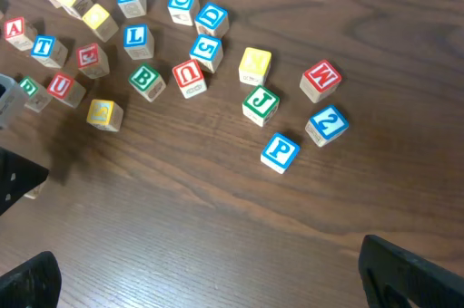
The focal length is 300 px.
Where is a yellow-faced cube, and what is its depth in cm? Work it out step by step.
Position in the image: (105, 112)
Edge pixels: (89, 110), (121, 119)
Size in the image = √((121 − 89)² + (119 − 110)²) = 33 px
True size ≈ 3.9 cm
Depth = focal length × true size ÷ size in the image = 300 × 3.9 ÷ 33 = 35.5 cm
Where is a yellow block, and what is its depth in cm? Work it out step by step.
Position in the image: (254, 64)
Edge pixels: (242, 58), (269, 64)
Size in the image = √((269 − 242)² + (64 − 58)²) = 28 px
True size ≈ 3.1 cm
Depth = focal length × true size ÷ size in the image = 300 × 3.1 ÷ 28 = 33.2 cm
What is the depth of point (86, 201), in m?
0.367
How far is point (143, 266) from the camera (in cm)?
33.8
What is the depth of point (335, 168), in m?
0.325
